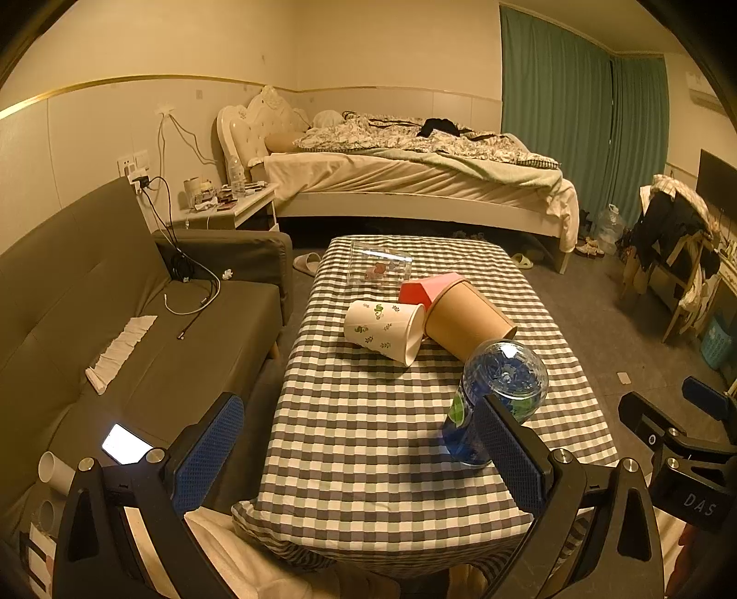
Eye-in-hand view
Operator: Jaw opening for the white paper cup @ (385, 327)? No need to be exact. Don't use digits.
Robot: Two inches.
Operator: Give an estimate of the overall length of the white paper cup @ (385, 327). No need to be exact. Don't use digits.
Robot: Four inches.
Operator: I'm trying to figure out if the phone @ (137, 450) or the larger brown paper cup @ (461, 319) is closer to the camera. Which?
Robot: The larger brown paper cup.
